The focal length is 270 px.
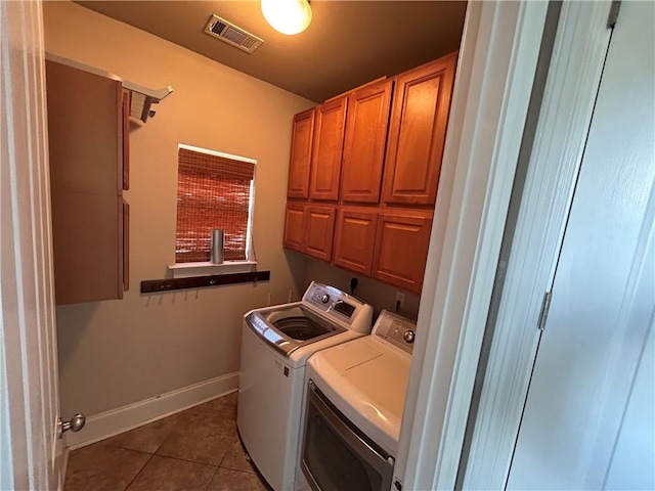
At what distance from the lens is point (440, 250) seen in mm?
603

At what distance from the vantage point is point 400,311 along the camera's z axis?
74.2 inches

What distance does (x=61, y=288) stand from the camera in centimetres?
123

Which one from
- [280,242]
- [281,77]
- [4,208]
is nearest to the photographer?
[4,208]

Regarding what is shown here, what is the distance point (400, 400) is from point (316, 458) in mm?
560

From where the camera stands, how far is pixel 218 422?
2053 mm

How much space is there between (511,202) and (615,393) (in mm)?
454

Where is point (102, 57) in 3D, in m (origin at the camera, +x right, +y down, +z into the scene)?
(-1.28, -1.07, 1.56)

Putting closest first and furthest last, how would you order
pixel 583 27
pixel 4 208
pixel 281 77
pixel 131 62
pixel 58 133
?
pixel 4 208, pixel 583 27, pixel 58 133, pixel 131 62, pixel 281 77

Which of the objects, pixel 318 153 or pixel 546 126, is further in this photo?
pixel 318 153

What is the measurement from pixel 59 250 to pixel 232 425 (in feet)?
5.38

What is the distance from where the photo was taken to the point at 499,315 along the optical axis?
23.5 inches

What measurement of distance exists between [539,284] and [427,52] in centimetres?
156

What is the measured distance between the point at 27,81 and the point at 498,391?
3.56ft

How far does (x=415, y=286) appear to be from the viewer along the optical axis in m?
1.40

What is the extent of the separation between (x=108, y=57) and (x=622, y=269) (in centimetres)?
241

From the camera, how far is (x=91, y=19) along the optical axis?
151 cm

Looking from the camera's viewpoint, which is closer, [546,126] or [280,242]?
[546,126]

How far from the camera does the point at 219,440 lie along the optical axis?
6.25 ft

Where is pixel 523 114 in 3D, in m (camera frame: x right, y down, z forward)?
(0.38, -0.25, 0.53)

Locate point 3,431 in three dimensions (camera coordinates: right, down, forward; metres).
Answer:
(-0.39, 0.22, 0.33)

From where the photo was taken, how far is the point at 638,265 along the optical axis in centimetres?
55

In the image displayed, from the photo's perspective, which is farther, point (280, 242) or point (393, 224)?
point (280, 242)
